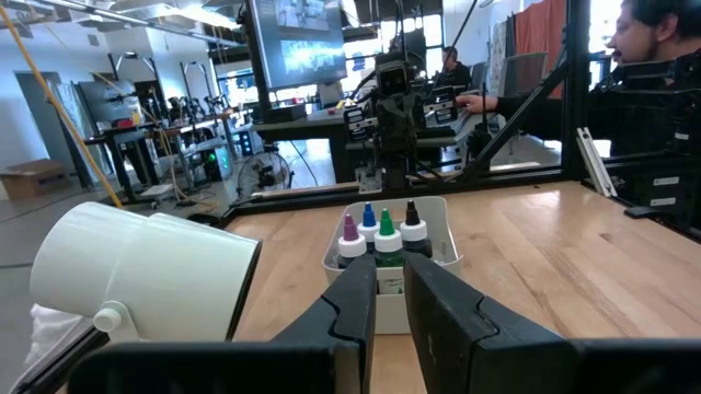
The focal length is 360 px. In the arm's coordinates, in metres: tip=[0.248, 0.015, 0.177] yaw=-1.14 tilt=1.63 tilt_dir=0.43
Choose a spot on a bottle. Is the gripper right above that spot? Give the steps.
Bottle: pixel (414, 230)
Spot straight below the gripper: below the image
Offset right in the image ≈ 0.040 m
Offset up in the image ≈ 0.245 m
Image right, in the arm's axes = (cos(yaw), sin(yaw)) = (cos(-1.14), sin(-1.14)) = (0.418, -0.909)
Image up, in the arm's axes = (-sin(yaw), cos(yaw)) = (0.909, 0.418)
Move = offset right * image right + offset up * image up = 0.040 * (0.418, -0.909) + 0.245 * (0.909, 0.418) = (0.239, 0.066) m
Goal = tip + move = (0.248, 0.015) + (0.239, 0.066) = (0.487, 0.081) m
Length of the move = sqrt(0.239^2 + 0.066^2) = 0.248 m
Lined up (within 0.02 m)? 0.248 >= 0.02, so no
